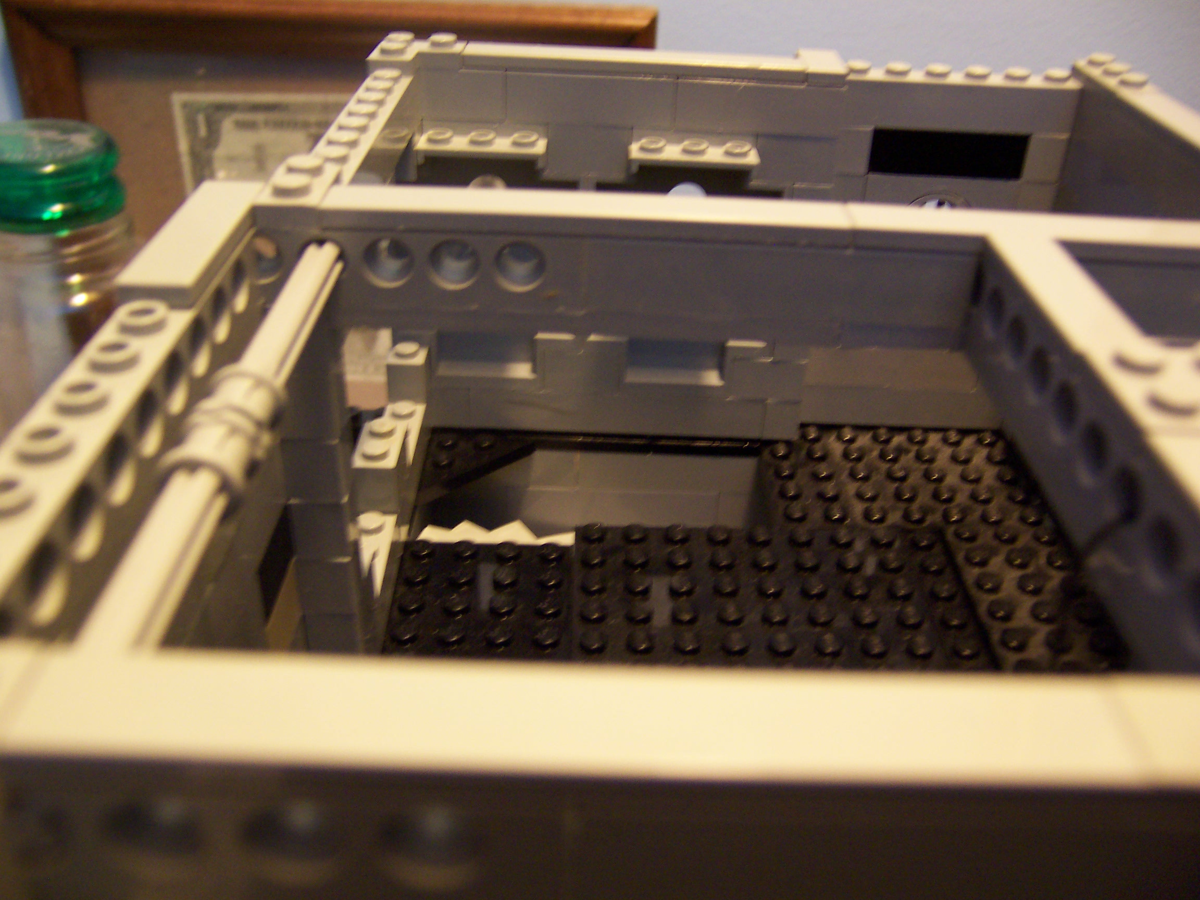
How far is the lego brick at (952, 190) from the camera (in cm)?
24.3
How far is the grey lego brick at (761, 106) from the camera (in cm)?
21.9
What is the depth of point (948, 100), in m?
0.229
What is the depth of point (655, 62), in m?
0.216
